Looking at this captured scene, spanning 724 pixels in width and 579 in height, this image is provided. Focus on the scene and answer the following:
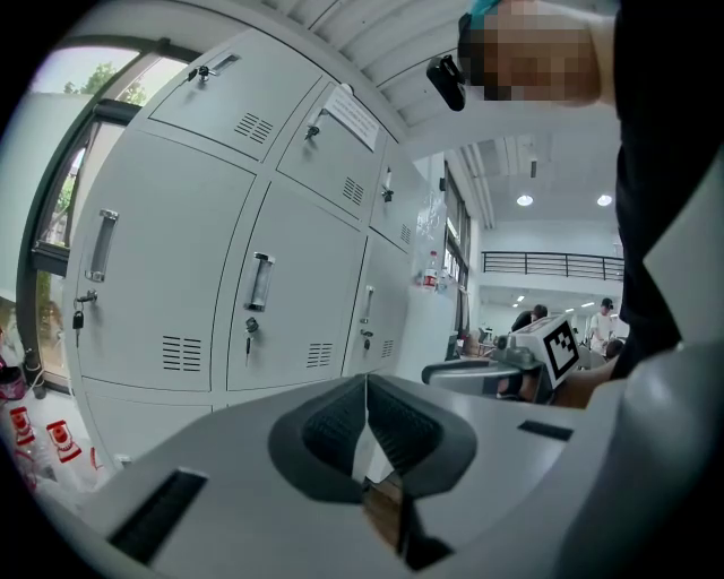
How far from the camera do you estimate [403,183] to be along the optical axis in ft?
2.053

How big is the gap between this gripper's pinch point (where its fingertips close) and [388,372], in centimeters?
59.6

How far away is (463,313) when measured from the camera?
2249mm

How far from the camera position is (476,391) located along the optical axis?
5.81 inches

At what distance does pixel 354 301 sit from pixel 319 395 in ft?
1.314

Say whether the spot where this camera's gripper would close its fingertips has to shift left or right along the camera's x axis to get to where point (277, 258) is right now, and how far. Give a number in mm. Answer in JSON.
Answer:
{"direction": "left", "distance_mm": 176}

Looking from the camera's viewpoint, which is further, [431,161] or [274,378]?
[431,161]

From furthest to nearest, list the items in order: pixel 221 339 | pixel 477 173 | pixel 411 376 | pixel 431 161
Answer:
pixel 477 173 > pixel 431 161 > pixel 411 376 > pixel 221 339

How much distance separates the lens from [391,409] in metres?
0.079

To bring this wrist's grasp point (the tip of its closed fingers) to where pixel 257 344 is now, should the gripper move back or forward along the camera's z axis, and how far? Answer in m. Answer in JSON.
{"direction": "forward", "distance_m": 0.184}

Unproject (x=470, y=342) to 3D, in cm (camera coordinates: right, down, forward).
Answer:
(279.0, 132.7, 390.2)

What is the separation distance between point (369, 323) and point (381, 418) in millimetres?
427

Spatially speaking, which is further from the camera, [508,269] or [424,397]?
[508,269]

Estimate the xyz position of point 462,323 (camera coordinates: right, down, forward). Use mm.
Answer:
(1414, 468, 2198)

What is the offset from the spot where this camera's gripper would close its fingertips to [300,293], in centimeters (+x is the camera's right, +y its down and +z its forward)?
(-14.2, -4.8, 24.8)

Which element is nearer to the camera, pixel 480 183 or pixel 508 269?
pixel 480 183

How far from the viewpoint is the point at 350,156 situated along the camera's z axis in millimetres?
420

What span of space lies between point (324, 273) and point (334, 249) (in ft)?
0.218

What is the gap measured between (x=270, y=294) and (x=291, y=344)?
11.8cm

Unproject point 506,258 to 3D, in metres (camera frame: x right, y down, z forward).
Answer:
(4.821, -1.098, 4.678)

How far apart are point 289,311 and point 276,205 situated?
0.723ft

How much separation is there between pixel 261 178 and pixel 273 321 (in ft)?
0.944

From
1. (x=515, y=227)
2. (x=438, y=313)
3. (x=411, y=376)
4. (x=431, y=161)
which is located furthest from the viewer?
(x=515, y=227)

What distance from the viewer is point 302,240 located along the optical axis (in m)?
0.351

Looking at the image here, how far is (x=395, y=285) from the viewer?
616 mm

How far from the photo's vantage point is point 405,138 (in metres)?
1.241

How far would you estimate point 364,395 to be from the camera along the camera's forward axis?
101 mm
